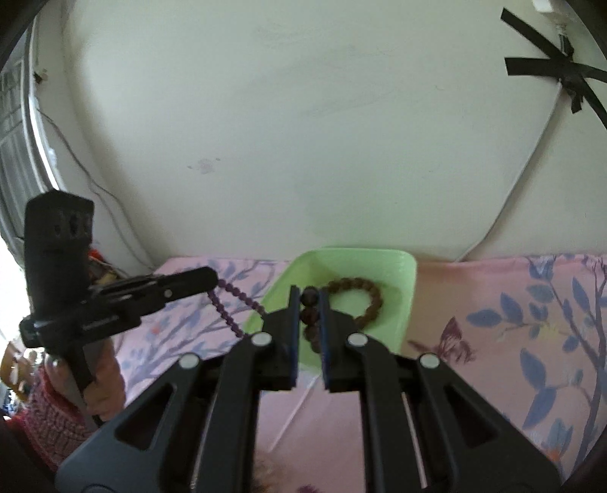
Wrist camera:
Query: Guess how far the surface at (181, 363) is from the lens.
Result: 0.062 m or so.
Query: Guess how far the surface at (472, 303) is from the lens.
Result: 0.220 m or so.
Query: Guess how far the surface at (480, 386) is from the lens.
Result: 0.140 m or so.
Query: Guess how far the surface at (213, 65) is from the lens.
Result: 0.220 m or so.
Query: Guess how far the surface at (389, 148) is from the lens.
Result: 0.217 m or so.
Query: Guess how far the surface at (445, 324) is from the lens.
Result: 0.216 m or so.
